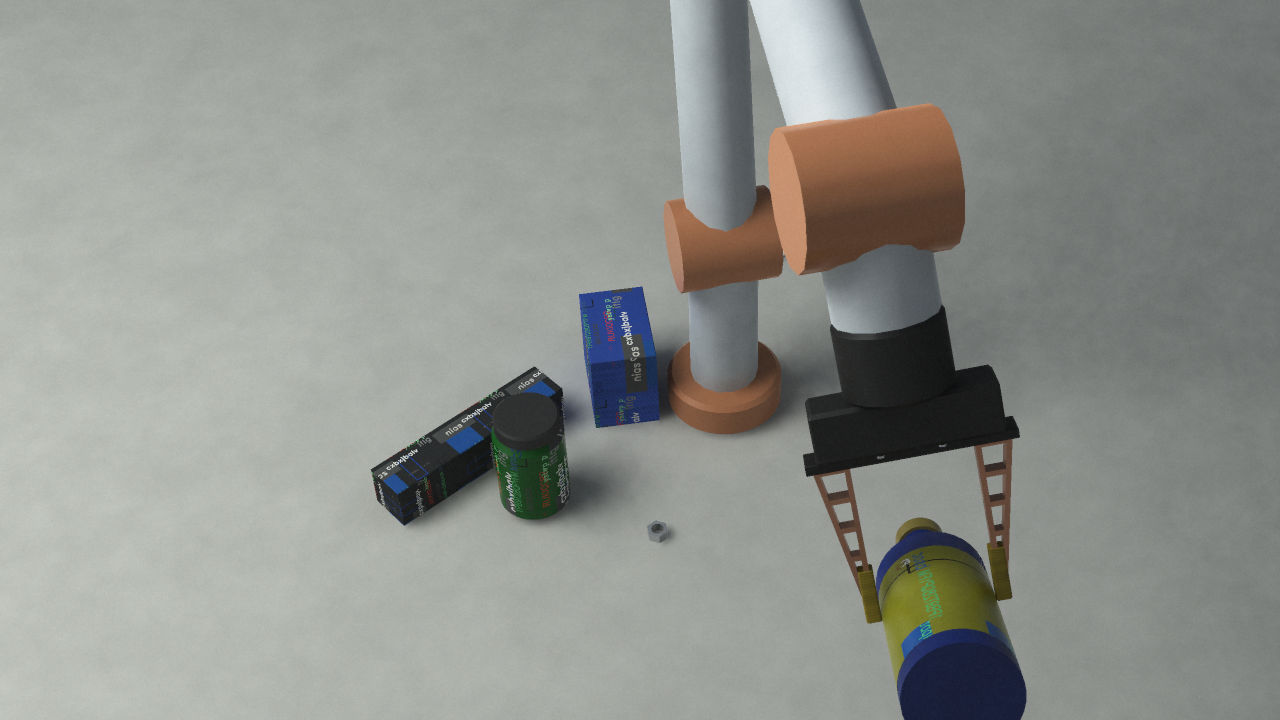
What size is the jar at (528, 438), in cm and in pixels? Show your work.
Real size ≈ 11.0 cm
Edge pixels: (522, 393), (540, 518)
Apparent size = √((540 - 522)² + (518 - 393)²) = 126 px
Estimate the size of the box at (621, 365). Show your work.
Real size ≈ 12.0 cm
Edge pixels: (612, 290), (628, 423)
Apparent size = √((628 - 612)² + (423 - 290)²) = 134 px
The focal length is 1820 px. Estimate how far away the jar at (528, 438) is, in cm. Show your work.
Depth = focal length × real size / apparent size = 1820 × 11.0 / 126 = 158.9 cm
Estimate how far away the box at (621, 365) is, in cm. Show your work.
Depth = focal length × real size / apparent size = 1820 × 12.0 / 134 = 163.0 cm
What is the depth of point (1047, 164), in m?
1.873
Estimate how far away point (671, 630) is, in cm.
147.0
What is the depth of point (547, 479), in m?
1.522
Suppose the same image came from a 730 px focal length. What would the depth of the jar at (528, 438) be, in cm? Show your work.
Depth = focal length × real size / apparent size = 730 × 11.0 / 126 = 63.7 cm
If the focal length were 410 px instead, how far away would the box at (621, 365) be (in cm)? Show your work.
Depth = focal length × real size / apparent size = 410 × 12.0 / 134 = 36.7 cm
